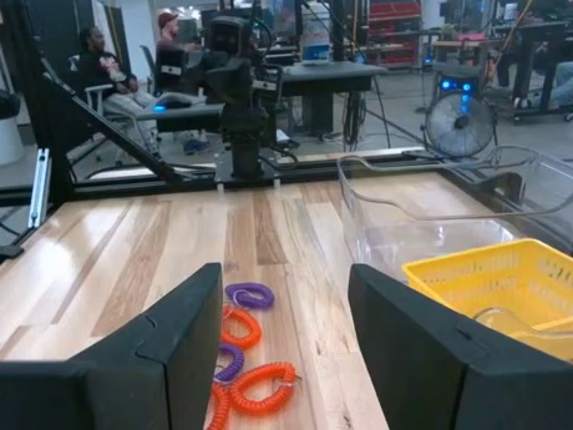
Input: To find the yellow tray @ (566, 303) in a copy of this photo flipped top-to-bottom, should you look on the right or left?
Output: right
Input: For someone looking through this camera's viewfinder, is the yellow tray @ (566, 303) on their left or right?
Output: right
